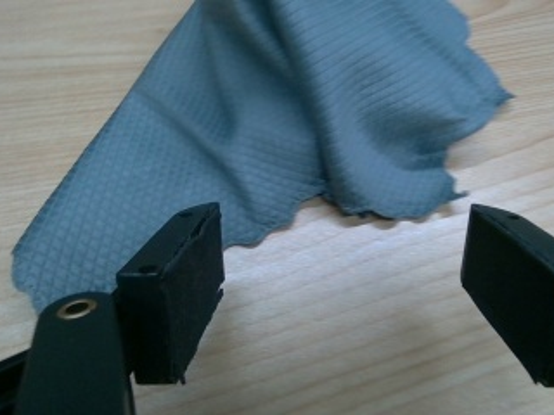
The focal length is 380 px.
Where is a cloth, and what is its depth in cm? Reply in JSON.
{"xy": [286, 111], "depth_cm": 13.0}
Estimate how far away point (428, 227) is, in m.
0.131
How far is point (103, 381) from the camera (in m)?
0.049
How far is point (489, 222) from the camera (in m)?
0.085
